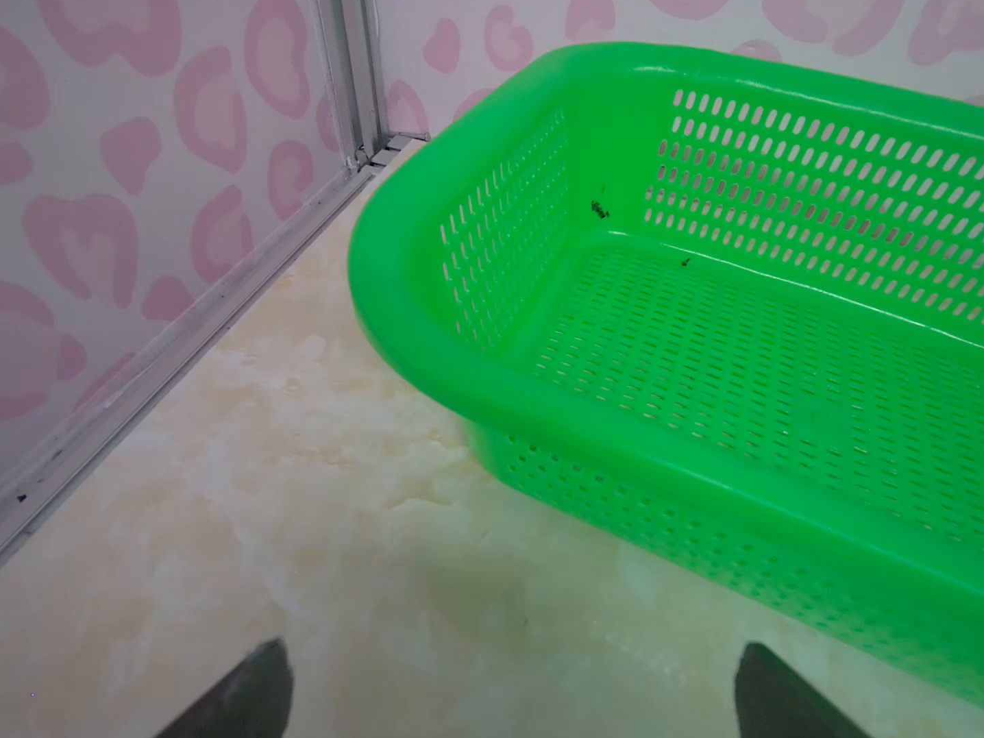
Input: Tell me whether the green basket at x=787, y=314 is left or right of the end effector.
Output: Right, as far as I can tell.
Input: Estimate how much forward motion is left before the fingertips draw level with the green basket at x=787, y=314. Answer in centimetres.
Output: The green basket at x=787, y=314 is 20.2 cm ahead.
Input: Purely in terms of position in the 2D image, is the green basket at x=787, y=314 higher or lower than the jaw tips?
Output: In the 2D image, the green basket at x=787, y=314 appears higher than the jaw tips.
